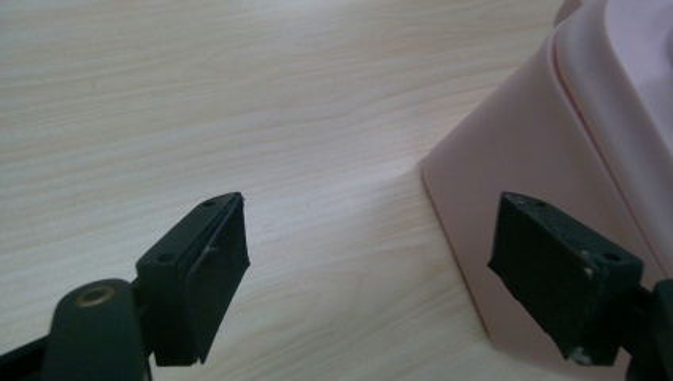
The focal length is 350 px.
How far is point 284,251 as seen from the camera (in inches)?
8.33

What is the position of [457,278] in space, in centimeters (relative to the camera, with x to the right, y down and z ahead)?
(8.1, 5.9, 22.9)

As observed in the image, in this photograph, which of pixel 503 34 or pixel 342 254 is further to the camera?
pixel 503 34

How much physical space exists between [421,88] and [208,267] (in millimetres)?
232

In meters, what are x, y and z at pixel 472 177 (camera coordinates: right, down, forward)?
(0.075, -0.008, 0.190)

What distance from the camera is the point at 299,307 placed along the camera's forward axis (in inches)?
8.07

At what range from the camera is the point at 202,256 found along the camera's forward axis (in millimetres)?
71

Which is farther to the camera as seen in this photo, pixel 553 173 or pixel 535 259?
pixel 553 173

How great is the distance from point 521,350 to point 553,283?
15.4cm

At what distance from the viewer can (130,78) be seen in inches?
8.71

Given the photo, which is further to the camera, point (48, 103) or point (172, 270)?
point (48, 103)

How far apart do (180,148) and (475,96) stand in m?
0.221

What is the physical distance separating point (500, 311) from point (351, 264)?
9.3 centimetres

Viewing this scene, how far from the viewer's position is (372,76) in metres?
0.258

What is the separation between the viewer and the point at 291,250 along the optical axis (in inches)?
8.38

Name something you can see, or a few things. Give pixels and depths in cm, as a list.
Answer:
- box wall [548,135]: 13.7 cm

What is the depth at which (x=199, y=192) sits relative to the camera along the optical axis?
0.211 meters

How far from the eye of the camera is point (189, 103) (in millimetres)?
225
